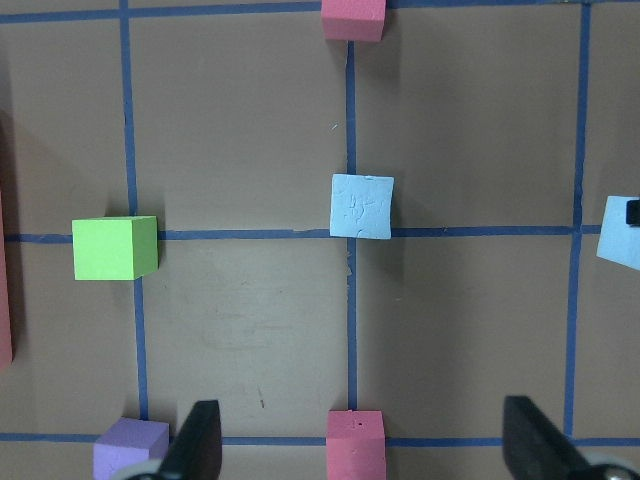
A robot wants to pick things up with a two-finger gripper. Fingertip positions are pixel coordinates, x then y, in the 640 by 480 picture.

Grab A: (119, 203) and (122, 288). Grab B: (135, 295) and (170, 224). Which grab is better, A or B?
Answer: A

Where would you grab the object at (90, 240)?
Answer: [[83, 218], [151, 274]]

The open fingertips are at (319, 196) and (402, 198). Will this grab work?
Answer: Yes

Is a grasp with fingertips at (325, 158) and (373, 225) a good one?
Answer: No

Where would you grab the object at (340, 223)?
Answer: [[321, 203], [398, 207]]

